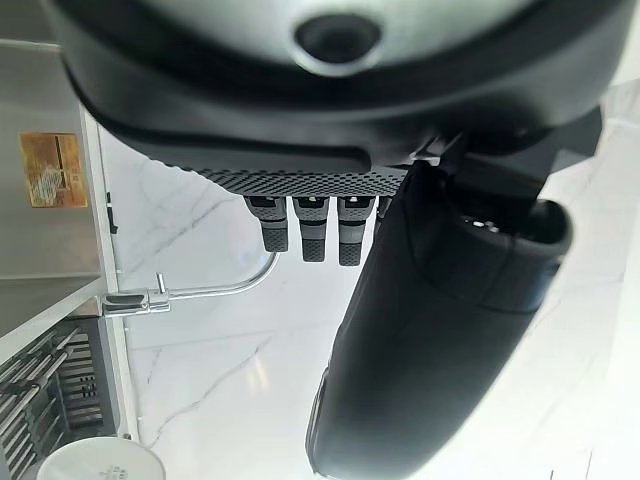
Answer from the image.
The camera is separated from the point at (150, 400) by 0.61 meters.
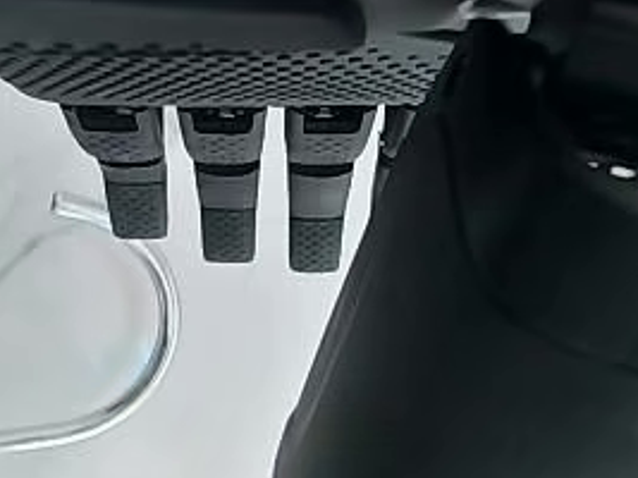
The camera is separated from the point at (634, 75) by 0.05 meters.
